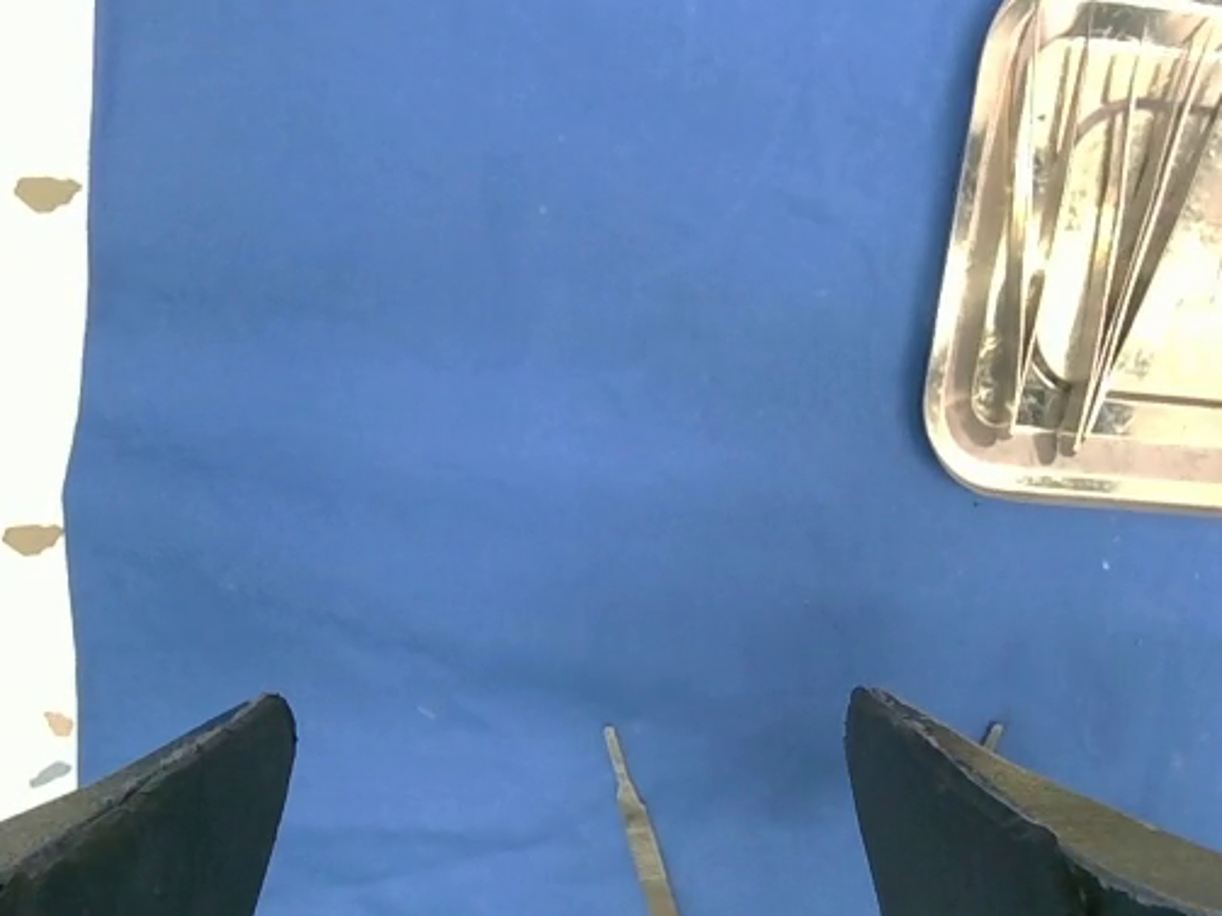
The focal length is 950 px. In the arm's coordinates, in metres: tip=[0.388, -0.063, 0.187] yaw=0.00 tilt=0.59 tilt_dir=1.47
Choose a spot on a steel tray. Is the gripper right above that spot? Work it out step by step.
Steel tray: at (953, 348)
Where the gripper would land: (553, 497)
Gap right in the picture ≈ 0.129 m
Gap up in the picture ≈ 0.049 m
Picture right, in the arm's axes = (cos(yaw), sin(yaw)) = (cos(0.00), sin(0.00)) = (1.000, 0.000)
Picture up, in the arm's axes = (-sin(yaw), cos(yaw)) = (0.000, 1.000)
Move = gap right × picture right + gap up × picture up = 0.129 × (1.000, 0.000) + 0.049 × (0.000, 1.000) = (0.129, 0.049) m
Target = tip + move = (0.388, -0.063) + (0.129, 0.049) = (0.517, -0.014) m
Distance to move = √(0.129² + 0.049²) = 0.138 m
Lined up (within 0.02 m)? 0.138 ≥ 0.02, so no
